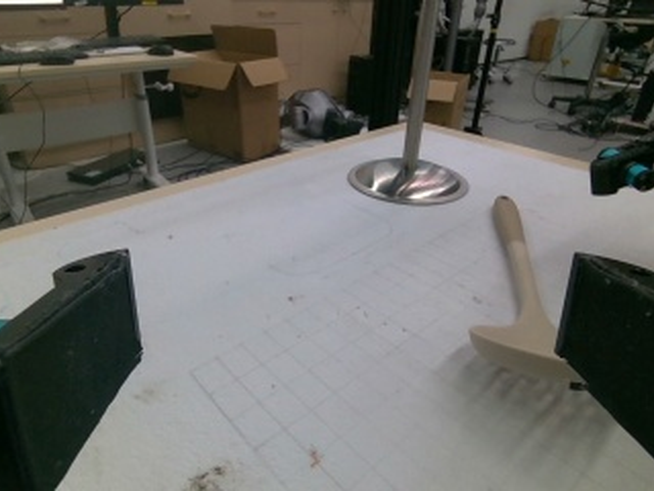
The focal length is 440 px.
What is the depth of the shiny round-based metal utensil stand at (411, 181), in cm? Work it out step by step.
Physical size ≈ 14.3 cm
Edges: (350, 181), (464, 181)
Size in pixels = 464 − 350 = 114 px
Distance = focal length × physical size / size in pixels = 440 × 14.3 / 114 = 55.2 cm
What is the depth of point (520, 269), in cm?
37.0
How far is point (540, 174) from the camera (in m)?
0.587
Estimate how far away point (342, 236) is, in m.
0.433
